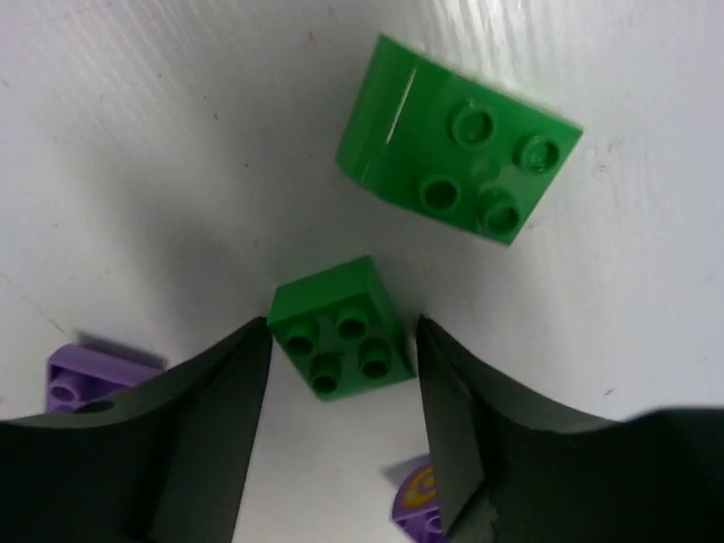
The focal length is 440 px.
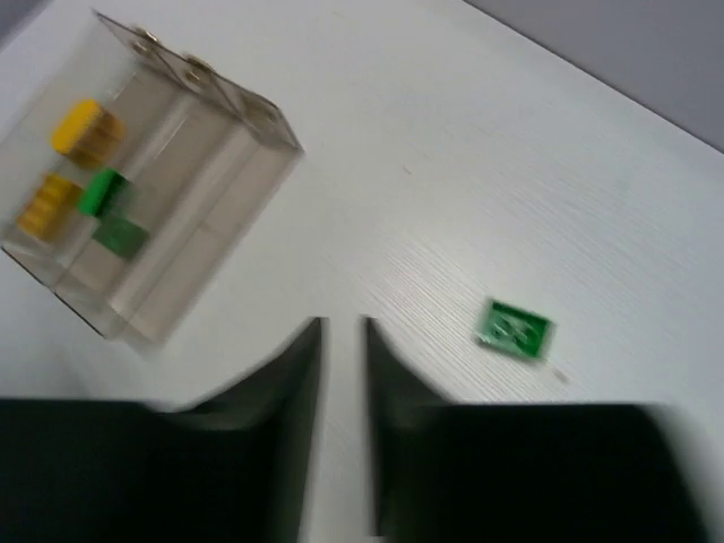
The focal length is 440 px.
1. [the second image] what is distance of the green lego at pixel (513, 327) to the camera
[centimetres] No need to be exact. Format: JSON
{"answer_cm": 33}
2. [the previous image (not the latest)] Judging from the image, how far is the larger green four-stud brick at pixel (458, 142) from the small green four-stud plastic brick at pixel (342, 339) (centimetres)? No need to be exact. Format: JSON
{"answer_cm": 6}
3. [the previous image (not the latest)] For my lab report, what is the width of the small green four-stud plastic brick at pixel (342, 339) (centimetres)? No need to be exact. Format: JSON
{"answer_cm": 4}
